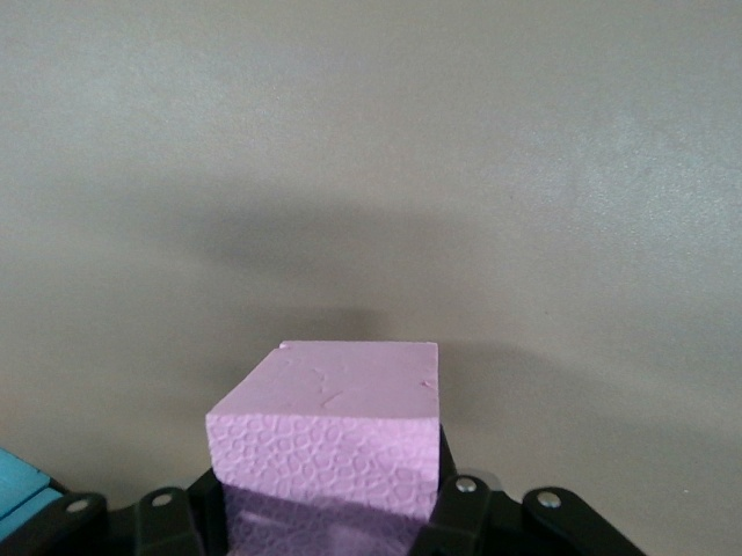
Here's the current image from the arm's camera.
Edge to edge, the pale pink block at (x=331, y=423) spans 0.058 metres.
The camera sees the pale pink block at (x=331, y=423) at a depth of 0.110 metres.
